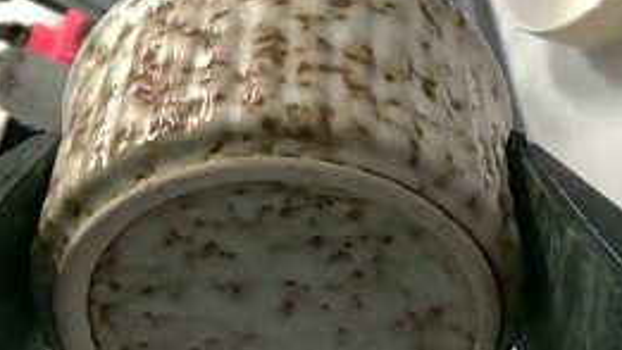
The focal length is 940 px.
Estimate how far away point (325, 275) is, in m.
0.115
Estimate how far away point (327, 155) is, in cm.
10.4
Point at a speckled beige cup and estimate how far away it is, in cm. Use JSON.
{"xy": [282, 258], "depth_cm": 11.4}
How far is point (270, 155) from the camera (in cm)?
10.3
